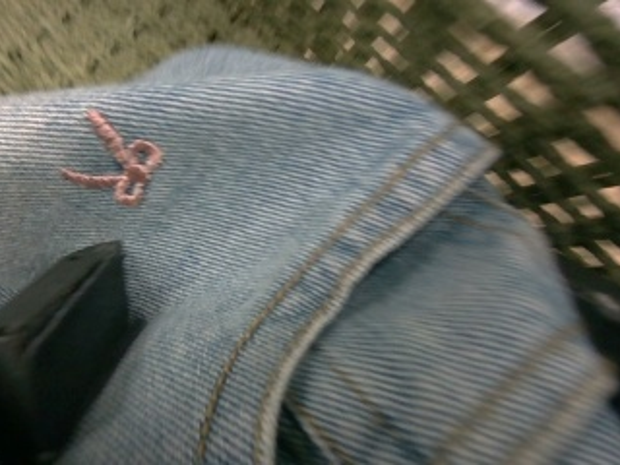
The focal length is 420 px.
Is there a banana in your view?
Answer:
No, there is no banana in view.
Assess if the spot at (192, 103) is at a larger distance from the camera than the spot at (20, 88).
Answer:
Nope
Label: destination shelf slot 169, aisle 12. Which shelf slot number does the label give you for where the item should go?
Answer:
The label gives shelf slot 169.
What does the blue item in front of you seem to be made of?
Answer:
It seems to be made of denim fabric.
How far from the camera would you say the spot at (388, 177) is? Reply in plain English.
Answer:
The z-distance from the camera to the spot at (388, 177) is 2.9 in.
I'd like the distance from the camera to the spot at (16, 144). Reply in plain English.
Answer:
From the viewpoint of this photo, the spot at (16, 144) is 3.1 in away.
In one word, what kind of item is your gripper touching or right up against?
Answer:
Clothing
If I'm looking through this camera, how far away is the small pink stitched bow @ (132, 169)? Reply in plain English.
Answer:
The z-distance from the camera to the small pink stitched bow @ (132, 169) is 3.3 in.
